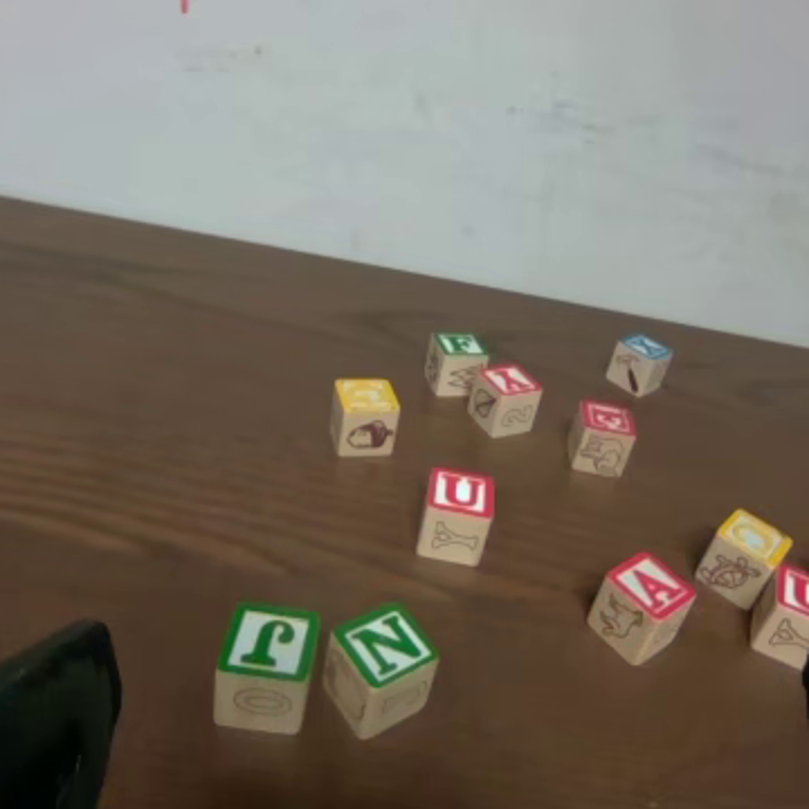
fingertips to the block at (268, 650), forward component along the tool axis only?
11.4 cm
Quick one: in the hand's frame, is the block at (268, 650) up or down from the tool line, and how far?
Down by 11.1 cm
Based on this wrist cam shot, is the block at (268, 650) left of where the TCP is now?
Yes
